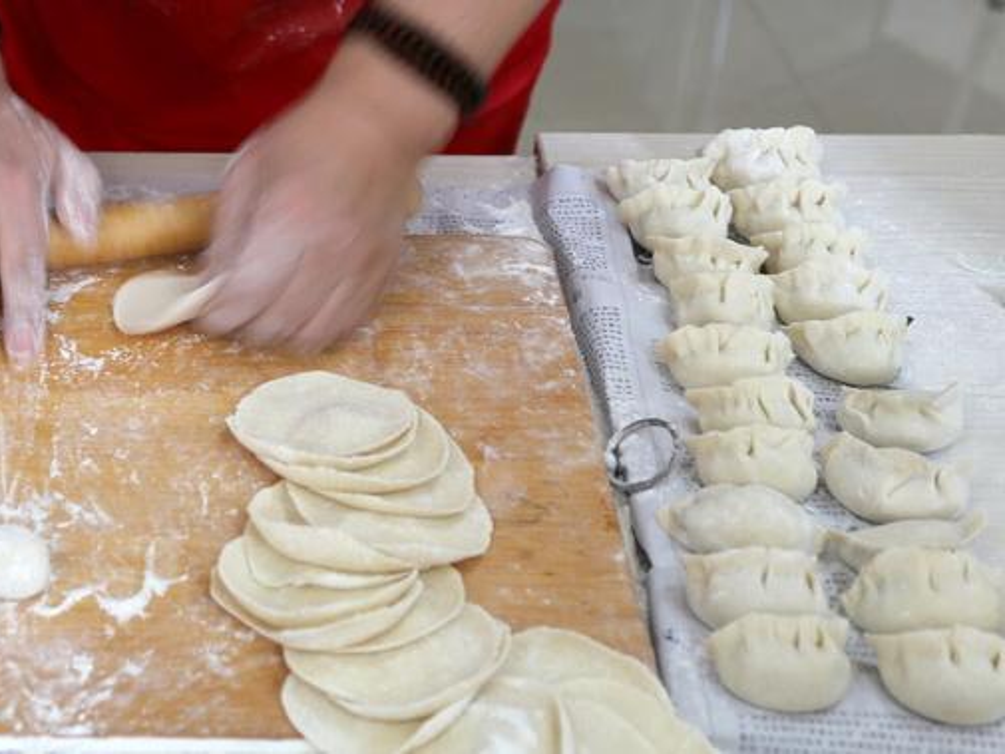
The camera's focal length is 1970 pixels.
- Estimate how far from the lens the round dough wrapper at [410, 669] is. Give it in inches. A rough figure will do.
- 30 inches
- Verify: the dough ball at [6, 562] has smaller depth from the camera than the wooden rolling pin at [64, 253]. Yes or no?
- Yes
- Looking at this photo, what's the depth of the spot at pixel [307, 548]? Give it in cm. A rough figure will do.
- 79 centimetres
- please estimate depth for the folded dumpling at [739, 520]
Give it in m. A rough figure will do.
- 0.85 metres
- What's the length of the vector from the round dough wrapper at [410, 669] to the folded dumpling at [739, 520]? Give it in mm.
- 176 millimetres
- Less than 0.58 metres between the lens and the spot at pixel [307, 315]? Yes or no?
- No
